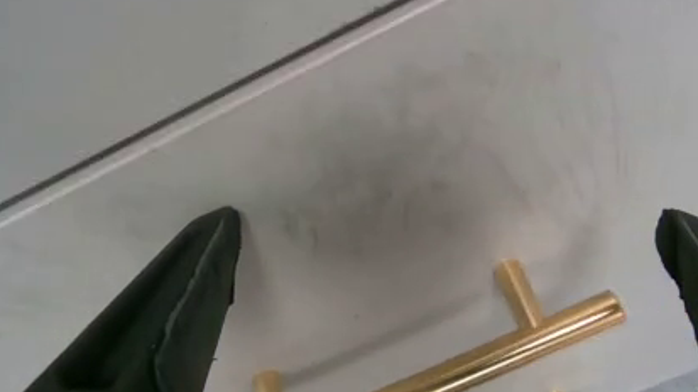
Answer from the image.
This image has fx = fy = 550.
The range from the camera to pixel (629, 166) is 16 cm.
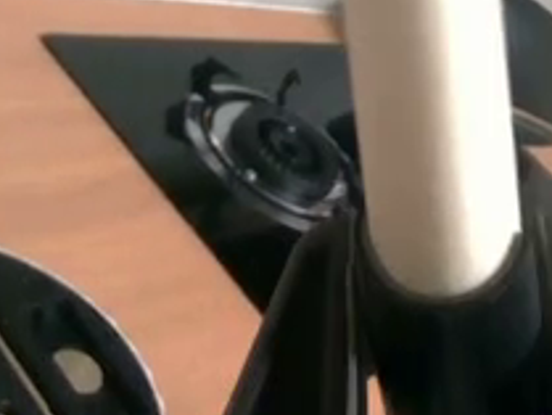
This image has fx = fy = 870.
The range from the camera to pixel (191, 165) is 78 cm.
